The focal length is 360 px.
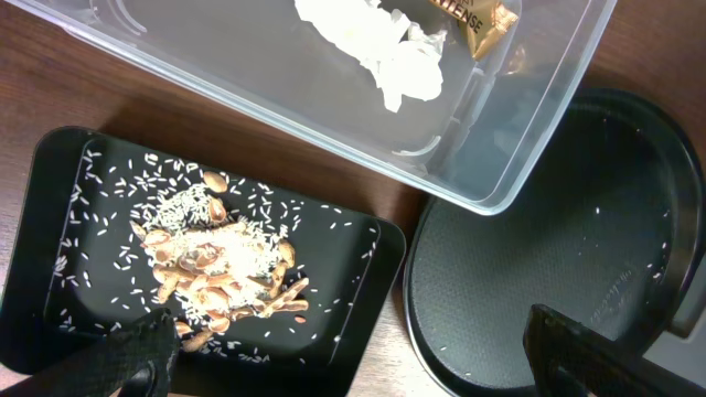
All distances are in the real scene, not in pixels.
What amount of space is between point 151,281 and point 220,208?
85 millimetres

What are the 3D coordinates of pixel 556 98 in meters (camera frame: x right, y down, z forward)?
(0.134, -0.066, 0.234)

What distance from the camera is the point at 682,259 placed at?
41.8cm

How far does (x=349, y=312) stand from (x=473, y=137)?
200 millimetres

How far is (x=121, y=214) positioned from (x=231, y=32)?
166 millimetres

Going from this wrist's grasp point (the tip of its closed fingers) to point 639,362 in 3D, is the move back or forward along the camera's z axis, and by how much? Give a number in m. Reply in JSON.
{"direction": "back", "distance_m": 0.031}

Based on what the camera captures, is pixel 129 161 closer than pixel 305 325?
Yes

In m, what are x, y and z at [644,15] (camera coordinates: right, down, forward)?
(0.288, -0.181, 0.351)

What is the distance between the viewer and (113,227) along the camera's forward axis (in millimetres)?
282

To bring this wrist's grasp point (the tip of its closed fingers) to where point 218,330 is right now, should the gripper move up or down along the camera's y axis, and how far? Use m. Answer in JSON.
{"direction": "down", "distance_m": 0.084}

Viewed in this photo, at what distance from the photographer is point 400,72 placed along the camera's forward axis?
0.870 ft

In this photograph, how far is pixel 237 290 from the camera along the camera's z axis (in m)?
0.311

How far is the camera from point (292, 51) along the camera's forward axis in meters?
0.283

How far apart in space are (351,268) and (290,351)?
3.94 inches

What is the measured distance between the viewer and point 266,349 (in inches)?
13.28

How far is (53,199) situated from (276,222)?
0.530 feet

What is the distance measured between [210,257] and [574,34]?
0.315 m

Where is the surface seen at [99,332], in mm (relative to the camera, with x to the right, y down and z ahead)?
(-214, 113, 299)

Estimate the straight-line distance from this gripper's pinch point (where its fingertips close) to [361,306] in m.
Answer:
0.255

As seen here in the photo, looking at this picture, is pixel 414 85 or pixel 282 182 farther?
pixel 282 182

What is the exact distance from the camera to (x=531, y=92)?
256mm

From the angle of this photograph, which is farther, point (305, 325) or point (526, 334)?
point (305, 325)

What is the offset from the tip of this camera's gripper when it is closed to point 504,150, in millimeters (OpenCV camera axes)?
(109, -68, 160)

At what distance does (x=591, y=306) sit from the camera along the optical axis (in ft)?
1.371

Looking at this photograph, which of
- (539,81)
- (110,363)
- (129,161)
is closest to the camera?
(110,363)

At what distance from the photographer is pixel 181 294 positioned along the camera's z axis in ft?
1.000

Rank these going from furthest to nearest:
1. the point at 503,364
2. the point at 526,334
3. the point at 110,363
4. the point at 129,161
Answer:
the point at 503,364 → the point at 129,161 → the point at 526,334 → the point at 110,363
